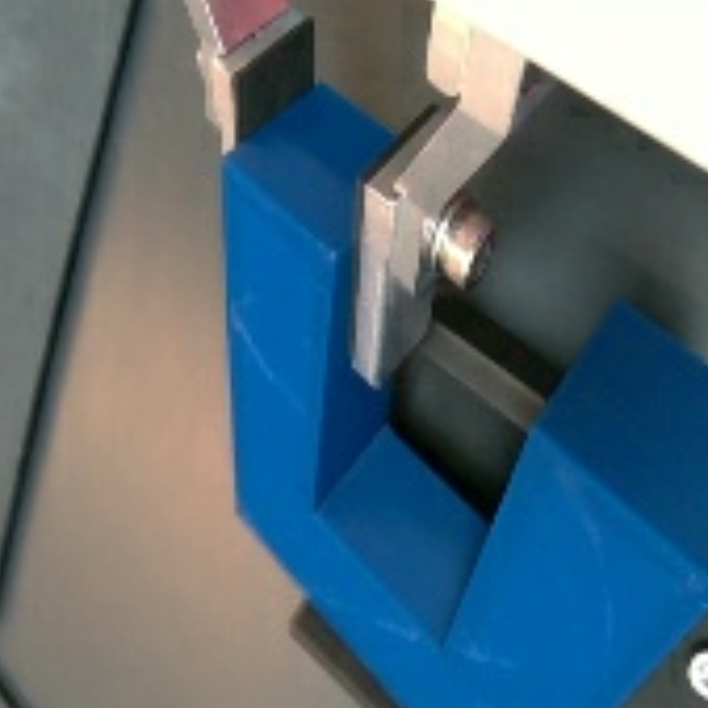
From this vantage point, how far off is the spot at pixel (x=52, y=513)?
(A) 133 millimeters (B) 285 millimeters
(B) 285 millimeters
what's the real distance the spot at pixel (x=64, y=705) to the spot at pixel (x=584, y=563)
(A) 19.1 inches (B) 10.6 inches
(B) 10.6 inches
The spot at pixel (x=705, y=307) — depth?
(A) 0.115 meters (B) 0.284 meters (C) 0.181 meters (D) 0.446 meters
(C) 0.181 meters
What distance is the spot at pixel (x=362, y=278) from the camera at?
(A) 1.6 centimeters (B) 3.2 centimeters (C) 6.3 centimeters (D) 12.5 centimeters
(D) 12.5 centimeters
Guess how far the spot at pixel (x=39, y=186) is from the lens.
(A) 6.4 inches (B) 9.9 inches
(B) 9.9 inches
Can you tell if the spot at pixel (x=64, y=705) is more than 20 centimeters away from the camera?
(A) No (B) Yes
(B) Yes
